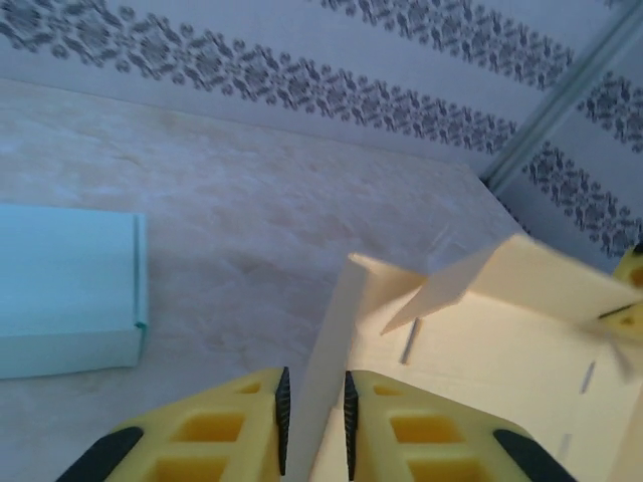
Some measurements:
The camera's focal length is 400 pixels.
(1) Given the gripper's current pointing direction, how far ahead of the fingertips is the teal box near [63, 291], in centimetres?
Solution: 12.6
(2) Give the lateral move that would center the gripper on the teal box near [63, 291]. [centimetres] Positive means right.
Solution: -15.0
